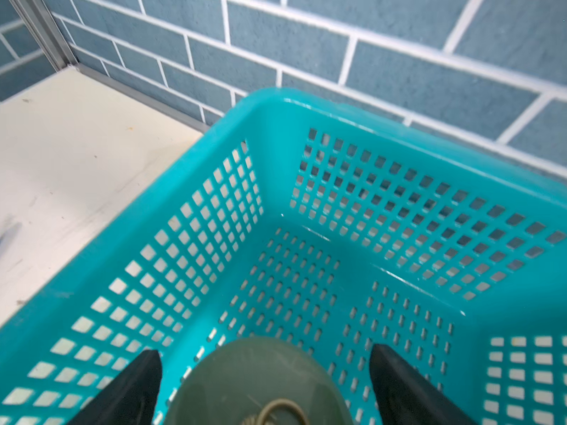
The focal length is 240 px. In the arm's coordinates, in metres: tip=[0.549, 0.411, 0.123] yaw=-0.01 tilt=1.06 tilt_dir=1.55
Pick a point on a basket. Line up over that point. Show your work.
Basket: at (283, 106)
Spot straight below the gripper: (256, 372)
Error right in the picture ≈ 0.018 m
Error up in the picture ≈ 0.153 m
Picture right, in the arm's axes = (cos(yaw), sin(yaw)) = (cos(-0.01), sin(-0.01)) = (1.000, -0.010)
Picture up, in the arm's axes = (-sin(yaw), cos(yaw)) = (0.010, 1.000)
Move = error right * picture right + error up * picture up = 0.018 * (1.000, -0.010) + 0.153 * (0.010, 1.000) = (0.020, 0.153) m
Goal = tip + move = (0.549, 0.411) + (0.020, 0.153) = (0.569, 0.564) m
Distance to move = sqrt(0.020^2 + 0.153^2) = 0.154 m
Already lined up (within 0.02 m)? 0.154 >= 0.02, so no
